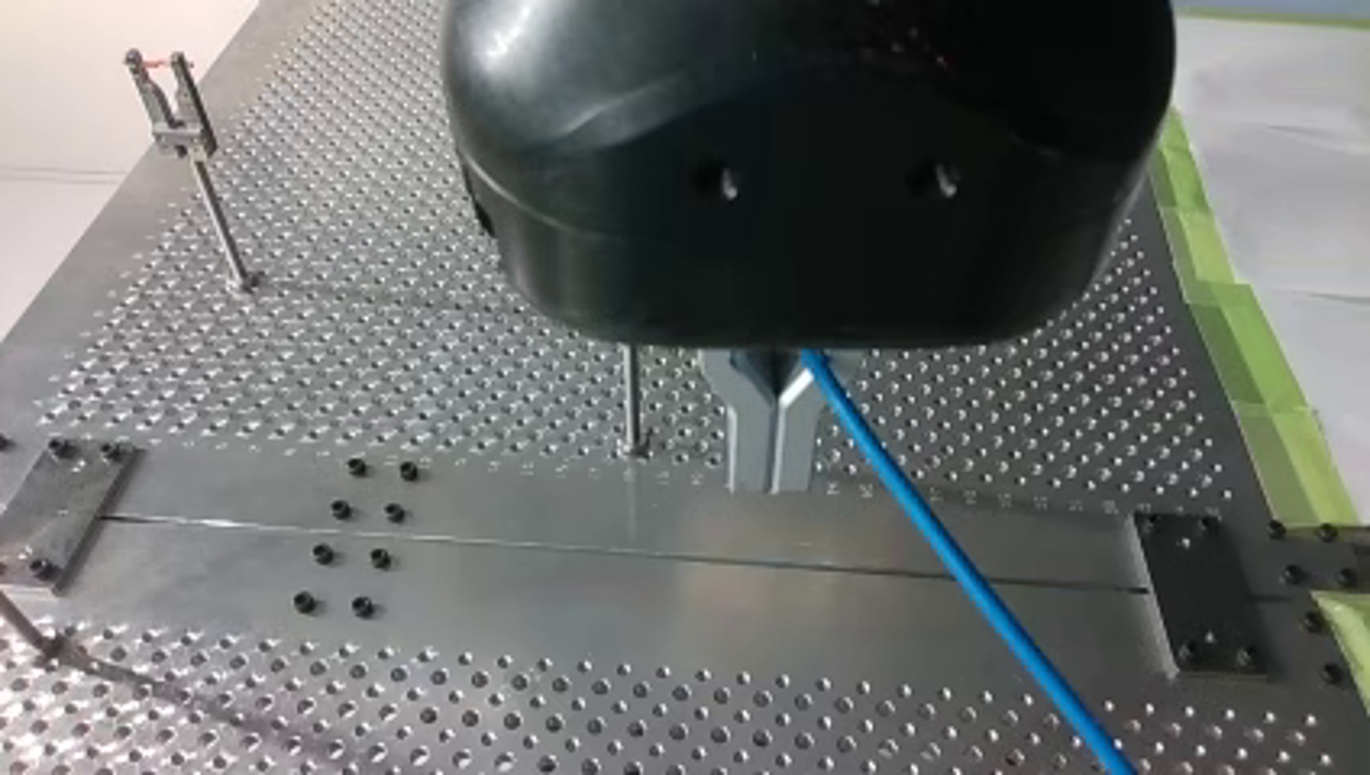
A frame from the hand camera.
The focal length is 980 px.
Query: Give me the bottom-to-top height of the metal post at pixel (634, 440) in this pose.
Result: 6.7 cm.
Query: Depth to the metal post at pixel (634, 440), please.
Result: 58.7 cm.
